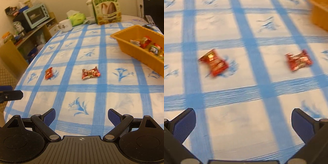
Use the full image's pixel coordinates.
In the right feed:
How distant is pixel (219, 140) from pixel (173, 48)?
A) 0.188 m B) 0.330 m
A
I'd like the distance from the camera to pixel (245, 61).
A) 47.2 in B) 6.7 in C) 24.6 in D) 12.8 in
D
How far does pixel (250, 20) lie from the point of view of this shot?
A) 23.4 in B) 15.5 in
B
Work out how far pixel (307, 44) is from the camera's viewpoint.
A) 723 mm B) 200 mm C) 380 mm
C
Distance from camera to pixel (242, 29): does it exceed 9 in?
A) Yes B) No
A
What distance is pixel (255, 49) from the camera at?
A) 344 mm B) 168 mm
A
